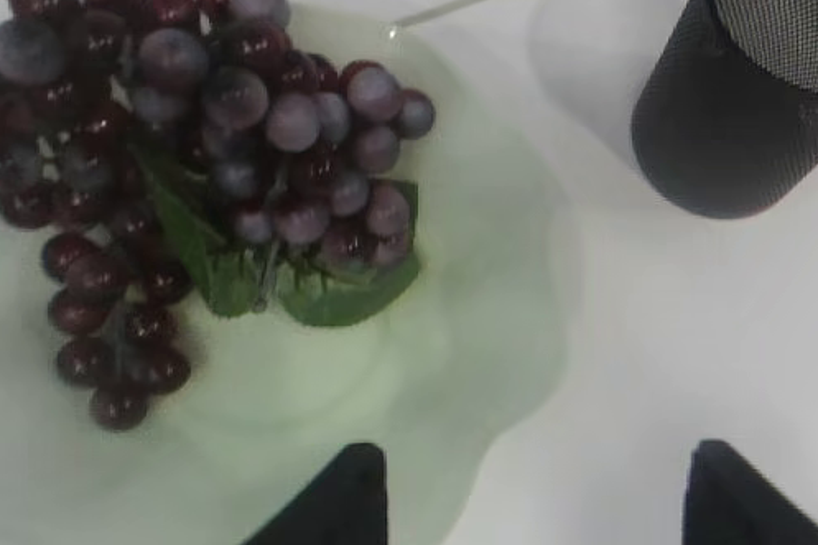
find the forward offset of the grape at <30, 51> from the fingertips along the approach axis
Reply in plain English. 133 mm ahead.
the depth at the plate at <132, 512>? Reply in plain English. Approximately 290 mm.
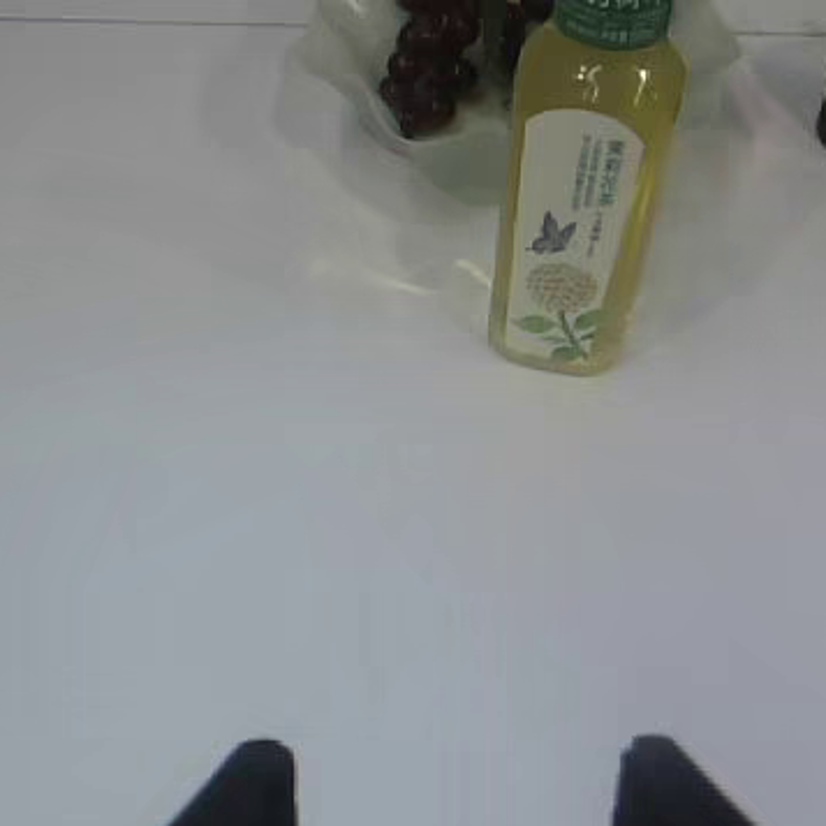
find the forward offset of the bottle at <600, 79> from the fingertips along the approach axis
Reply in plain English. 322 mm ahead.
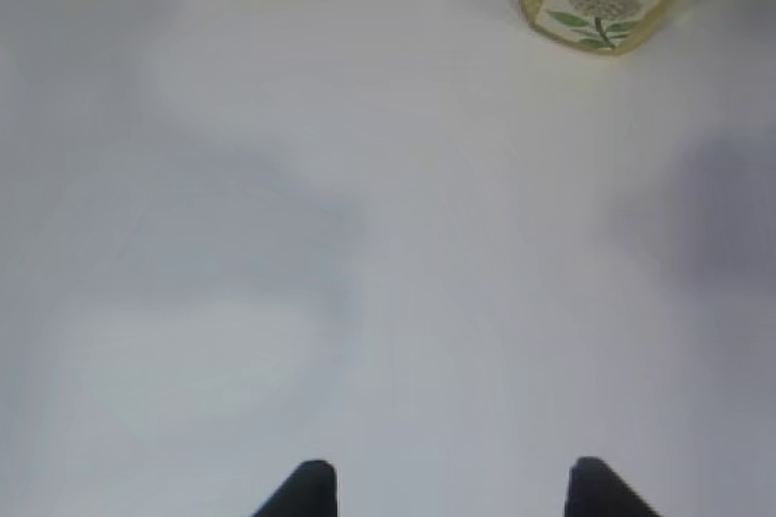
find the forward offset of the bottle at <598, 25> from the fingertips along the approach axis
Reply in plain English. 219 mm ahead.
